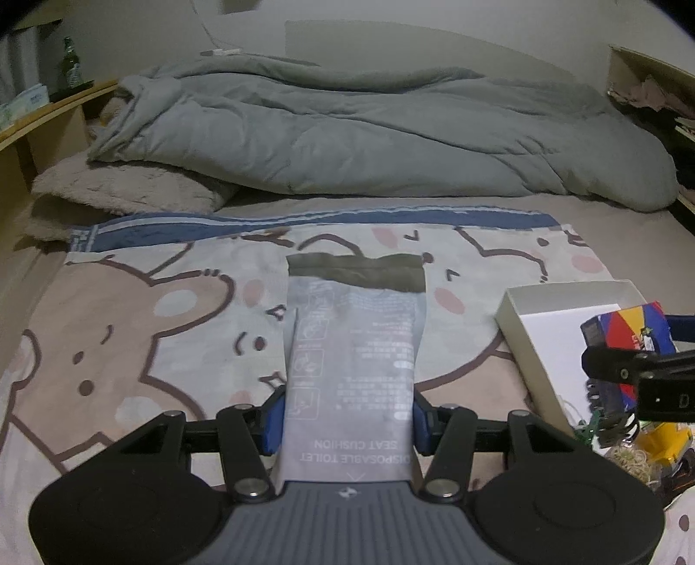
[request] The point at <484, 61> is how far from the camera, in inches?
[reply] Around 32.4 inches.
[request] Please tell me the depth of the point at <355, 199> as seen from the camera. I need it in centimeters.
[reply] Around 62.1 centimeters.
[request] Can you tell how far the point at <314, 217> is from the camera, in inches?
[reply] Around 21.7 inches.
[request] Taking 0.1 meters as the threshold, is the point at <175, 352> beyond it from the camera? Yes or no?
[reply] Yes.
